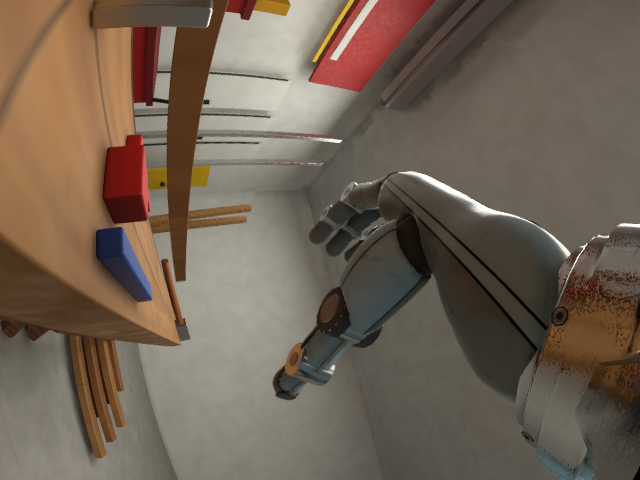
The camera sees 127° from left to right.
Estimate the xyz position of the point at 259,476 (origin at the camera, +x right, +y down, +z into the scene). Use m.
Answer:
(-1.167, 4.563, 4.193)

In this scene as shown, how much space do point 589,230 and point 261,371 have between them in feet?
18.18

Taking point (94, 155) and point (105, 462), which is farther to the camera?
point (105, 462)

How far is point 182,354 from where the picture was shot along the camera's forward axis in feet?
14.96

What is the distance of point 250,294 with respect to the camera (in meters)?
5.56

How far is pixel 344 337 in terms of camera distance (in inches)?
4.74

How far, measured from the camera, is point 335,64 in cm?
323.6

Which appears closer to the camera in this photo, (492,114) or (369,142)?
(492,114)

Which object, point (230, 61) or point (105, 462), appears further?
point (230, 61)

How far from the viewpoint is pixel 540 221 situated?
2.47 metres

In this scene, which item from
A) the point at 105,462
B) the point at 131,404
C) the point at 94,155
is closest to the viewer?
the point at 94,155

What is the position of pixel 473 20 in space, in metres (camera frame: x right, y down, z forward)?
(1.789, -2.559, 2.351)

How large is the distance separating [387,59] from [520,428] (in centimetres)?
538.2

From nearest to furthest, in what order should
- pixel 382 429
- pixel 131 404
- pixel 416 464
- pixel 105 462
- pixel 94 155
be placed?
pixel 94 155, pixel 105 462, pixel 131 404, pixel 416 464, pixel 382 429

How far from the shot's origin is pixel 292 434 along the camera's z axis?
4.82 meters

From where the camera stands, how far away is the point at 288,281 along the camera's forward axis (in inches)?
236.89

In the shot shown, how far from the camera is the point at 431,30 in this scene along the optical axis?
9.969ft

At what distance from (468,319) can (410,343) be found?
485.6 centimetres

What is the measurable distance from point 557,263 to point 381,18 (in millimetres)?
3685

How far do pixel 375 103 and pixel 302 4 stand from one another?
7.692 ft

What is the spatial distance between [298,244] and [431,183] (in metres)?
6.35

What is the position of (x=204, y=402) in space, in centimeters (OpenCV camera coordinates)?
(-209.6, 294.9, 439.4)

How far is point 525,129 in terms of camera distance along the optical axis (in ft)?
8.04
